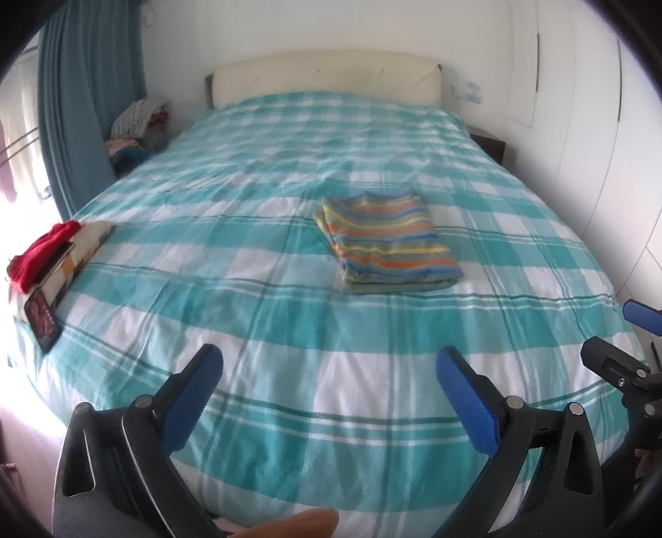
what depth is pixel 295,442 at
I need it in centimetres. 19 cm.
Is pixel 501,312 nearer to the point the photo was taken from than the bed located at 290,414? No.
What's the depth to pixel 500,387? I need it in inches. 8 in.
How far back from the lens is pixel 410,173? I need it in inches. 24 in.
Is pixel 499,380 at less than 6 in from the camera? No.
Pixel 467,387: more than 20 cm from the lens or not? No.
